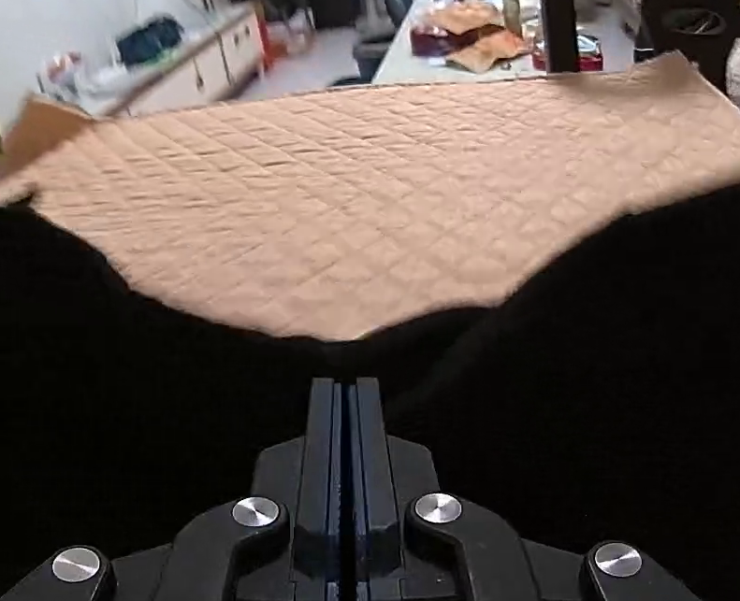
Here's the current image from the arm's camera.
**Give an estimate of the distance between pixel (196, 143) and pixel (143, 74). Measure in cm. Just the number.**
171.3

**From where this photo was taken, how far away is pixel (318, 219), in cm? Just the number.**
43.7

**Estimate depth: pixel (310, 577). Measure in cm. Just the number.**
7.6

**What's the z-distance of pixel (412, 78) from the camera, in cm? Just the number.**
146.8

